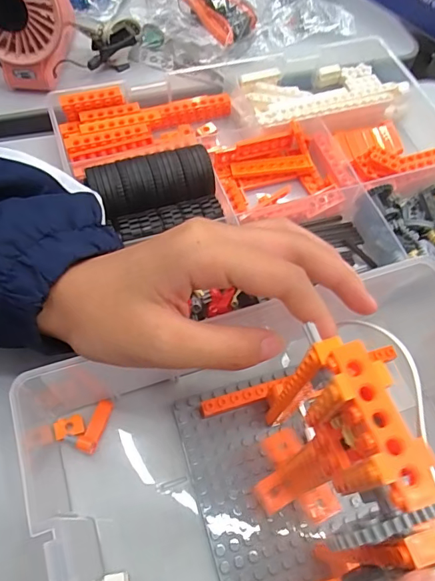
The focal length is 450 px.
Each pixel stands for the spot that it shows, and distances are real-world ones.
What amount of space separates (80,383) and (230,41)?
13.21 inches

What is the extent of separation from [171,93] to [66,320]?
26.9 centimetres

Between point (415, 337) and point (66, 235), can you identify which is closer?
point (66, 235)

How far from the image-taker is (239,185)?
35.5 centimetres

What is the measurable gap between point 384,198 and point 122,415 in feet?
0.80

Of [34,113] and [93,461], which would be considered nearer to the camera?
[93,461]

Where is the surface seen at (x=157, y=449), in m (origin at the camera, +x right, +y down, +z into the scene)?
(-0.035, 0.092, 0.263)

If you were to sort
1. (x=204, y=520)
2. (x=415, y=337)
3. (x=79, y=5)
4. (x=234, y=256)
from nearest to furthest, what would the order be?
(x=234, y=256) < (x=204, y=520) < (x=415, y=337) < (x=79, y=5)

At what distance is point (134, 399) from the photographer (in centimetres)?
27.5

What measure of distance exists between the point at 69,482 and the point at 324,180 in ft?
0.92

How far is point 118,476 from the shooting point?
0.839ft

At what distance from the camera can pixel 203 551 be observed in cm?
24.1

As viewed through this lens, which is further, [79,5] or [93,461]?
[79,5]

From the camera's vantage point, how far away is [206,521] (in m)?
0.25

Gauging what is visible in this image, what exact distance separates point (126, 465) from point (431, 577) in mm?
182

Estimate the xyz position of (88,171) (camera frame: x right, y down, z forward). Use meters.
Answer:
(-0.086, -0.079, 0.301)

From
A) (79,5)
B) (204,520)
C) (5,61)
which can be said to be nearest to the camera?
(204,520)

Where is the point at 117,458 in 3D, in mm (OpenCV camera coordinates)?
(-58, 97, 260)

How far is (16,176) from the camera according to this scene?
0.27 metres

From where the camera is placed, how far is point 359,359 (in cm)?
13.9

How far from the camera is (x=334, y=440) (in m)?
0.16

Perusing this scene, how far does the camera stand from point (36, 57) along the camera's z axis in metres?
0.35

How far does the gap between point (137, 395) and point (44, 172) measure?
0.485 ft
